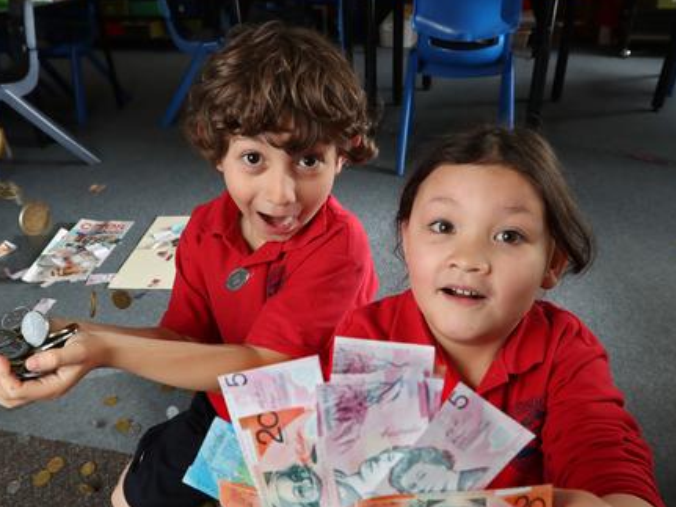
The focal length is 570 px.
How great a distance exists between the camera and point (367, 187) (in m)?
2.57

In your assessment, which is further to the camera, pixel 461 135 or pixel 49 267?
pixel 49 267

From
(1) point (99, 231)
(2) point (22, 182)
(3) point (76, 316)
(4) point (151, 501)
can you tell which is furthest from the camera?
(2) point (22, 182)

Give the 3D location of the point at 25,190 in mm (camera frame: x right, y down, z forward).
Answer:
(-1541, -311, 2649)

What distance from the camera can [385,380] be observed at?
508 millimetres

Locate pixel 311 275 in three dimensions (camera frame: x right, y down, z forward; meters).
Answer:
(-0.04, 0.03, 0.89)

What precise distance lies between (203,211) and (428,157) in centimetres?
46

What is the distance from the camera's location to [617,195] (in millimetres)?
2457

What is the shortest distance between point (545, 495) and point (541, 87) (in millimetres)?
2465

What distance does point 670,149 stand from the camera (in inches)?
112

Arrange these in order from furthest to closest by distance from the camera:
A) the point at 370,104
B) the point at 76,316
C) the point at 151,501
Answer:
the point at 370,104, the point at 76,316, the point at 151,501

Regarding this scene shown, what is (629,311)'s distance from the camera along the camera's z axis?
5.81 ft

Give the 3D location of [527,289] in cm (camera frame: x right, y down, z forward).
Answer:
(22, 4, 68)

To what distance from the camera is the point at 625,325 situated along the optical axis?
1712 millimetres

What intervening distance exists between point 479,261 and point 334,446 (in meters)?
0.28

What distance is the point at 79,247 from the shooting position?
2146 millimetres

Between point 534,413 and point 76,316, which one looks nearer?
point 534,413

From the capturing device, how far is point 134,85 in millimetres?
4225

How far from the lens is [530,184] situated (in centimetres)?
71

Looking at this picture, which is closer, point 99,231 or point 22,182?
point 99,231

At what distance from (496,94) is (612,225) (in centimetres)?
171

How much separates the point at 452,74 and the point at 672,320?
4.26 ft

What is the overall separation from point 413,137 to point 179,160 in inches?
49.2
